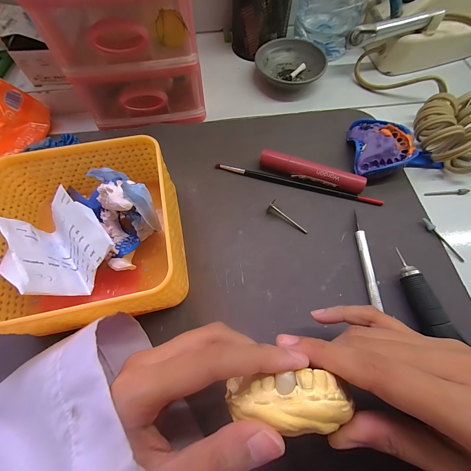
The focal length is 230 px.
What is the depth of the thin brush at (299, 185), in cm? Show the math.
Edge pixels: (215, 165), (382, 202)
Real size parallel to the image plane ~ 17.7 cm
Size in the image = sqrt((382 - 215)**2 + (202 - 165)**2) = 171 px
Distance from the camera = focal length * real size / size in the image = 230 * 17.7 / 171 = 23.8 cm
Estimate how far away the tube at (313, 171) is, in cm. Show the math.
Edge pixels: (260, 156), (365, 187)
Real size parallel to the image plane ~ 11.2 cm
Size in the image = sqrt((365 - 260)**2 + (187 - 156)**2) = 109 px
Distance from the camera = focal length * real size / size in the image = 230 * 11.2 / 109 = 23.6 cm
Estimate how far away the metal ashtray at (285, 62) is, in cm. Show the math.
Edge pixels: (254, 63), (327, 63)
Real size parallel to the image plane ~ 9.6 cm
Size in the image = 327 - 254 = 73 px
Distance from the camera = focal length * real size / size in the image = 230 * 9.6 / 73 = 30.2 cm
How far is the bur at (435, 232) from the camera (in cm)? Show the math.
Edge pixels: (422, 218), (462, 262)
Real size parallel to the image plane ~ 5.5 cm
Size in the image = sqrt((462 - 422)**2 + (262 - 218)**2) = 59 px
Distance from the camera = focal length * real size / size in the image = 230 * 5.5 / 59 = 21.4 cm
